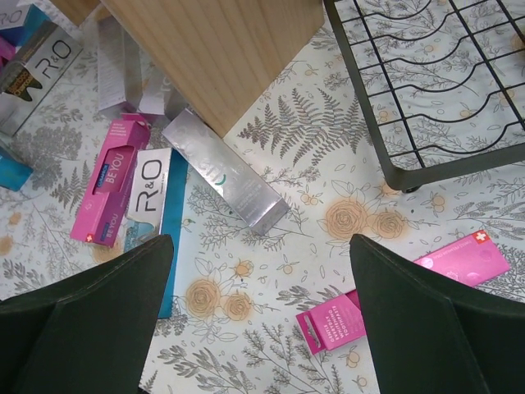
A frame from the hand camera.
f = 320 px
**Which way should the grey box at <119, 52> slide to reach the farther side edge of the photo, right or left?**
right

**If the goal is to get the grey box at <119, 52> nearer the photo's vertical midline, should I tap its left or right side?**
left

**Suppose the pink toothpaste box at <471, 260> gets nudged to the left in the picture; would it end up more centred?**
yes

